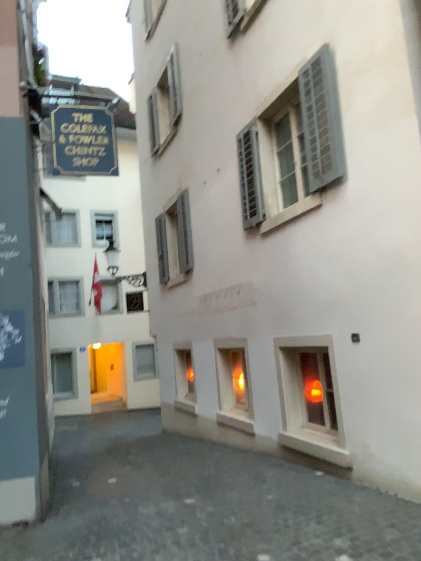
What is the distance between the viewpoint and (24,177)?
15.0 ft

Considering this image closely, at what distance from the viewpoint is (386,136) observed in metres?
4.00

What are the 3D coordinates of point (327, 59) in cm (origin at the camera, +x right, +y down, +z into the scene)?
(117, -215, 464)

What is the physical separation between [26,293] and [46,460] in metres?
1.60

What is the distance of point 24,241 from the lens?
4430mm

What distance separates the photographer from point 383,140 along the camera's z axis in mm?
4027

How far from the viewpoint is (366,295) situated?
427cm

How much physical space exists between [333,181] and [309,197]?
391mm

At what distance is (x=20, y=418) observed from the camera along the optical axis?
4.18 meters

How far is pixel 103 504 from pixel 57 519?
49 cm

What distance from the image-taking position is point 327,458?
4.90 meters

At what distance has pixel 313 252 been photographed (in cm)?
497

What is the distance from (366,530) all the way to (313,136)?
11.9 ft

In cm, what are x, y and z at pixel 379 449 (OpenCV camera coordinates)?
(153, 158, 418)

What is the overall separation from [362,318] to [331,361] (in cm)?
76

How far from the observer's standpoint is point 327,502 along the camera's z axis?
13.2 feet

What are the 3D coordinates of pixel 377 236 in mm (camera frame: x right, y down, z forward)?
(1487, -335, 4113)

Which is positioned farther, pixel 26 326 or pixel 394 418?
pixel 26 326

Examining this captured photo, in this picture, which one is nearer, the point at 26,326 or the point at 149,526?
the point at 149,526

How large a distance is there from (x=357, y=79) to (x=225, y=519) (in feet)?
13.5
